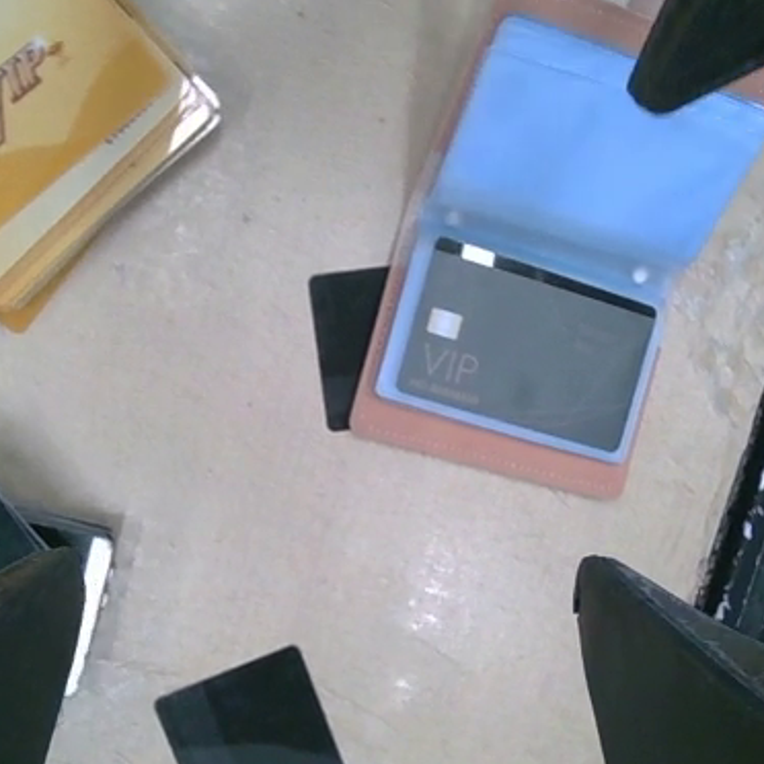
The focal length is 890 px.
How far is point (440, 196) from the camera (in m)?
0.29
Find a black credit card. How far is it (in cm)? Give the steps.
Pixel: (524, 354)
Endpoints: (505, 424), (550, 273)
Size in the image = √((550 - 505)² + (424 - 273)²) = 158 px
Real size ≈ 5.4 cm
Depth = focal length × real size / size in the image = 890 × 5.4 / 158 = 30.4 cm
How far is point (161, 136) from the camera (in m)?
0.26
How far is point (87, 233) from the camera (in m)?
0.26
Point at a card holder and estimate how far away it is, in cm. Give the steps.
Pixel: (574, 189)
Endpoints: (415, 187), (665, 296)
Size in the image = √((665 - 415)² + (296 - 187)²) = 273 px
Real size ≈ 9.7 cm
Depth = focal length × real size / size in the image = 890 × 9.7 / 273 = 31.6 cm
